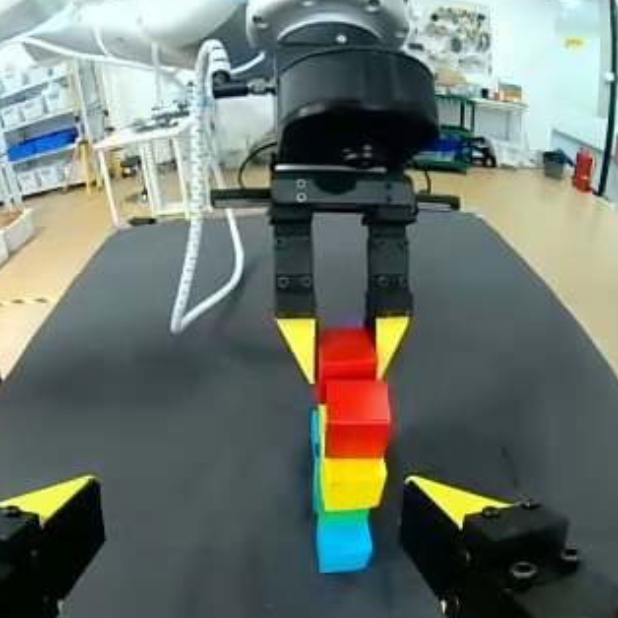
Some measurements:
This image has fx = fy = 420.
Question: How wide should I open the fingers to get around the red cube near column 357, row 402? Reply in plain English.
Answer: Around 3.0 cm across.

